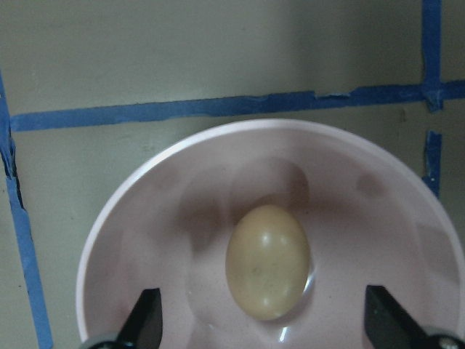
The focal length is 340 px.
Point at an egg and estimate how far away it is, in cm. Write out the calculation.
Pixel: (269, 250)
Opposite edges: (267, 205), (267, 319)
Size in the image = 319 - 205 = 114 px
Real size: about 5.7 cm
Depth = focal length * real size / size in the image = 340 * 5.7 / 114 = 17.0 cm
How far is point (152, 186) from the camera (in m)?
0.144
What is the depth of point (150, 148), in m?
0.190
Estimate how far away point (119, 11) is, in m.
0.176
